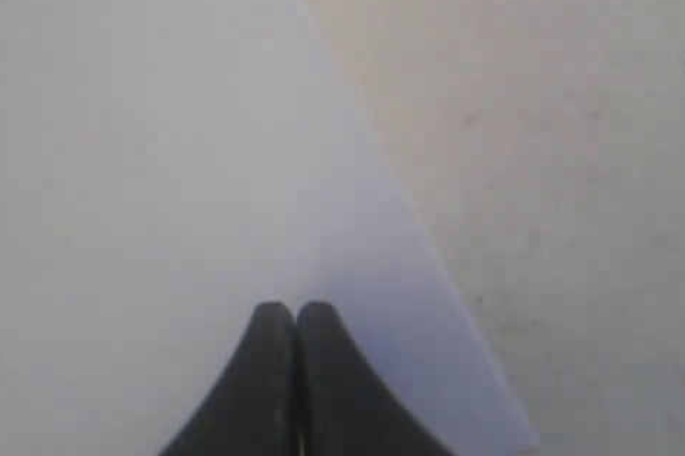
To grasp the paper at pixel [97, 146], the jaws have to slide left.
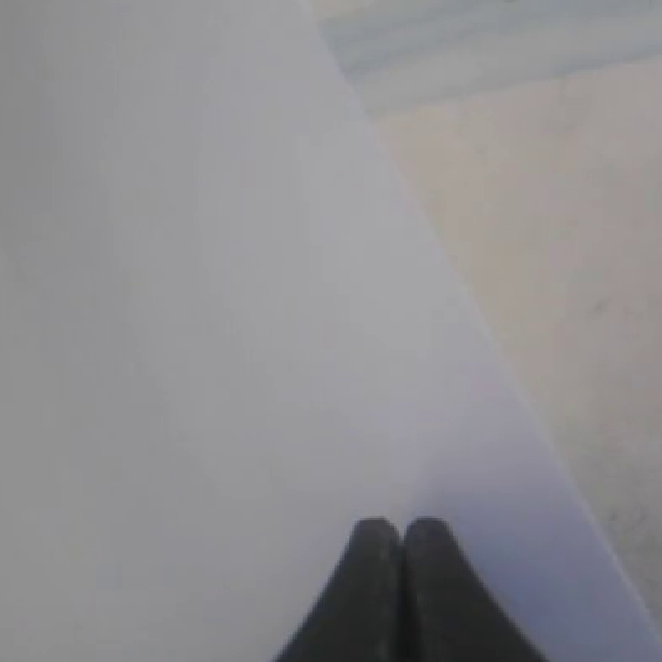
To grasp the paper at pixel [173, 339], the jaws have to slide left.
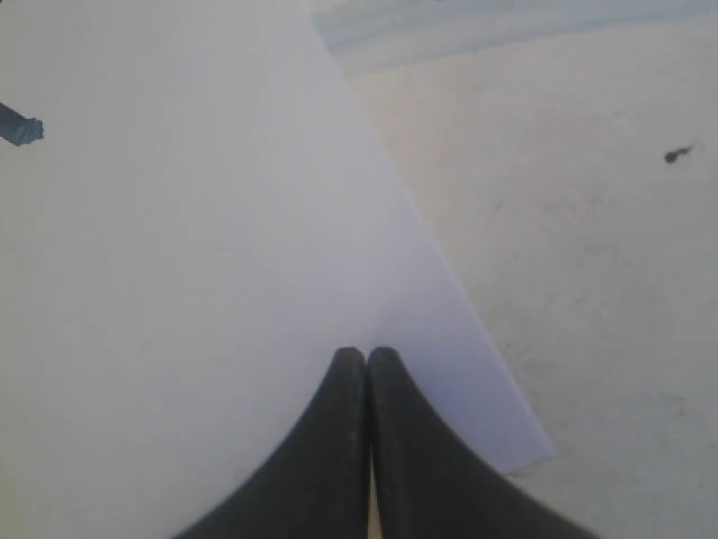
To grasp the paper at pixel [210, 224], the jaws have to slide left.
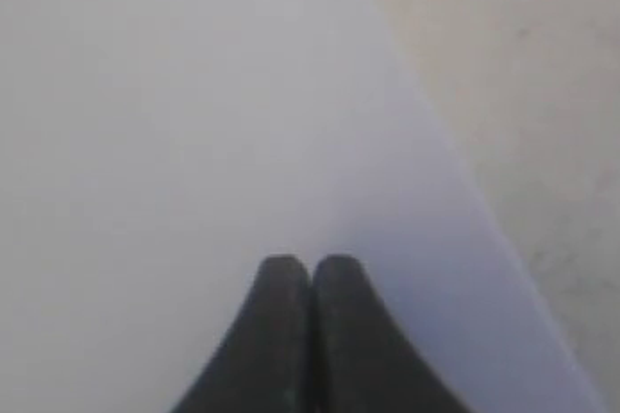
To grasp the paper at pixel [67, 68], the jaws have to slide left.
